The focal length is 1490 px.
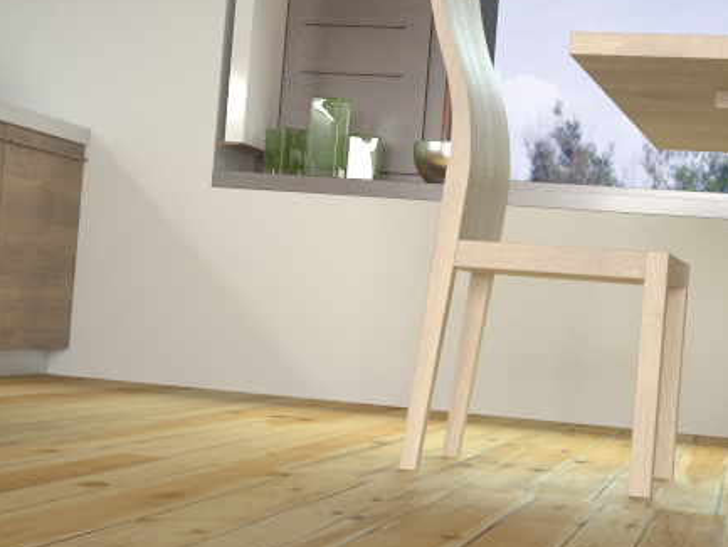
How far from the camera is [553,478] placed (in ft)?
9.27

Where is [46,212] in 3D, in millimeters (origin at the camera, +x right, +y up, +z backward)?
(-978, 186, -4645)

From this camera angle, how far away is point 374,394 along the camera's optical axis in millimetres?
4594

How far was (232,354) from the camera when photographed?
4.72m

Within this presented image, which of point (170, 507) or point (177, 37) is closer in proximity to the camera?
point (170, 507)

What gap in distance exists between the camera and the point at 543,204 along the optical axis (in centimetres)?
448

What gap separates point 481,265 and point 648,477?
49 cm

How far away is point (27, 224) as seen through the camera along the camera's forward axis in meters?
4.53

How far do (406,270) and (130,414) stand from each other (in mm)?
1288

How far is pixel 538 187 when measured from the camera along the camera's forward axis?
4.89 meters

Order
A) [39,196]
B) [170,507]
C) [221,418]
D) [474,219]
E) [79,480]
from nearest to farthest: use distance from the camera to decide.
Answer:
[170,507] < [79,480] < [474,219] < [221,418] < [39,196]

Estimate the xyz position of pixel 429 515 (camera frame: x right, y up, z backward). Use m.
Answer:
(0.10, -0.36, -2.19)

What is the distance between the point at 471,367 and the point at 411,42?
2132mm

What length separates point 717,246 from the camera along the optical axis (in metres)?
4.35

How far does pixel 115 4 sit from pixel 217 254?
887mm

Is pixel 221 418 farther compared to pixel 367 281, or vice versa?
pixel 367 281

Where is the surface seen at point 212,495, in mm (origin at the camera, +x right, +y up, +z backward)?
(-225, -332, -2234)

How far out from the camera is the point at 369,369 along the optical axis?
4.60 m

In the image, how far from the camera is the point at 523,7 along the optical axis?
496cm

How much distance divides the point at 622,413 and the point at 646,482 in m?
1.79

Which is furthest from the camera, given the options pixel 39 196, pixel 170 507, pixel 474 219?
pixel 39 196

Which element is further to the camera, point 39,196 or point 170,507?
point 39,196

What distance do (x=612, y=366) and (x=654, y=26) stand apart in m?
1.19
